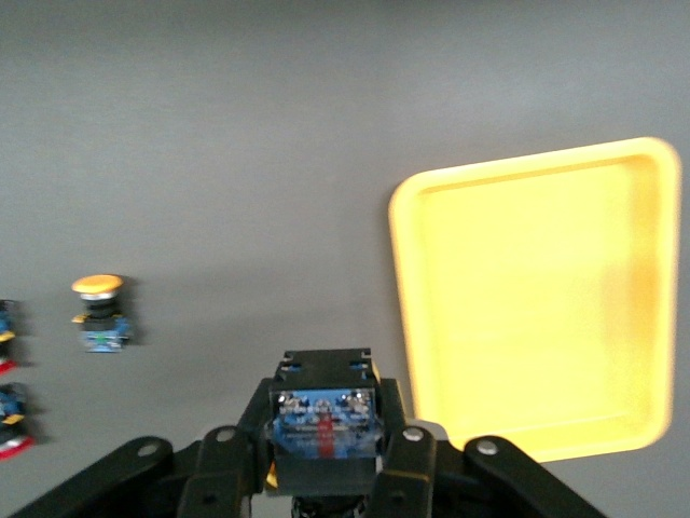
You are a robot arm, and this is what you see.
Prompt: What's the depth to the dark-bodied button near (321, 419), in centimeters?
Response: About 12.9 cm.

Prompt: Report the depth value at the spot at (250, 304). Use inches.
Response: About 17.5 in.

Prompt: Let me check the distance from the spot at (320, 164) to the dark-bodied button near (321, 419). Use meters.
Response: About 0.314 m.

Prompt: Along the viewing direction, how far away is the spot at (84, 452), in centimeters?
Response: About 49.5 cm.

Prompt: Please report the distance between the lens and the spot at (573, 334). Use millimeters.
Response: About 450 mm.

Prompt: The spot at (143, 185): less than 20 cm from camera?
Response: No.

